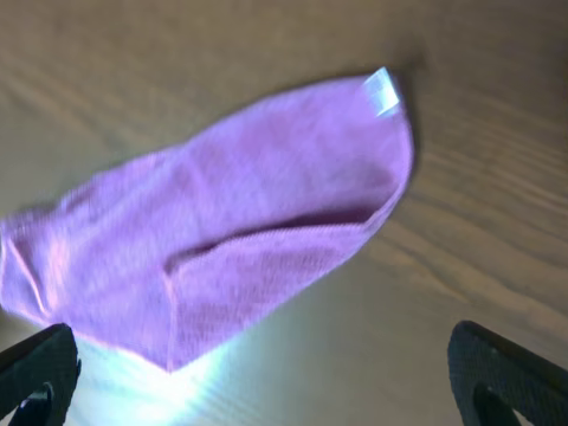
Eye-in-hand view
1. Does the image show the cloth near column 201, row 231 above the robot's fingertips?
yes
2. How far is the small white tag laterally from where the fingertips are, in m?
0.080 metres to the right
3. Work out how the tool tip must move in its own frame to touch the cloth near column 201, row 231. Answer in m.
0.043 metres to the left, 0.064 metres down, 0.188 metres forward
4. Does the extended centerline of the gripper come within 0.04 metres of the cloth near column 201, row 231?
no
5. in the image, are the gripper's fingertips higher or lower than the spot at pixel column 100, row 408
higher
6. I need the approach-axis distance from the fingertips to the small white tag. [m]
~0.193 metres
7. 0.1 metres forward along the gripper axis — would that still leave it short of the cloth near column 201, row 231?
yes
